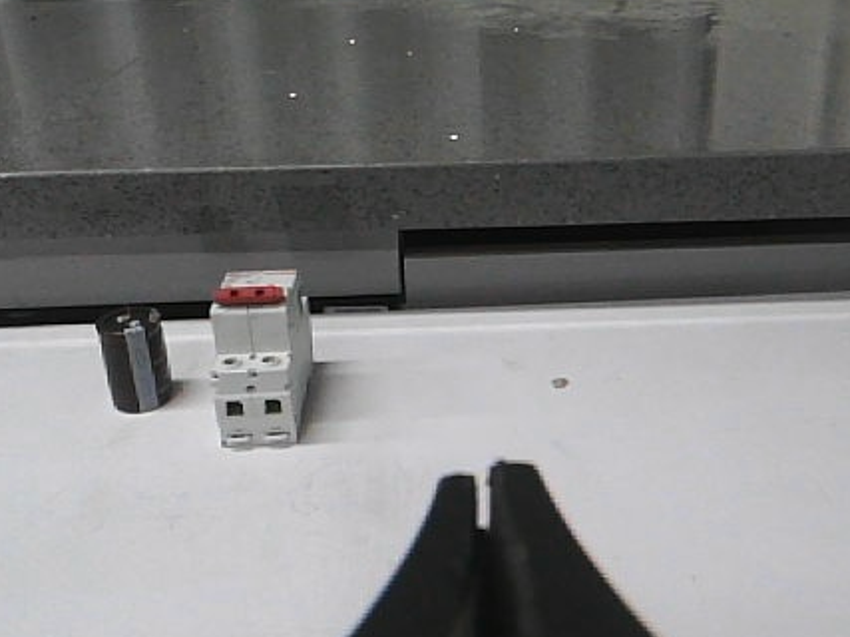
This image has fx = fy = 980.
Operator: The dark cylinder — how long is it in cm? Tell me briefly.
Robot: Approximately 5.2cm.
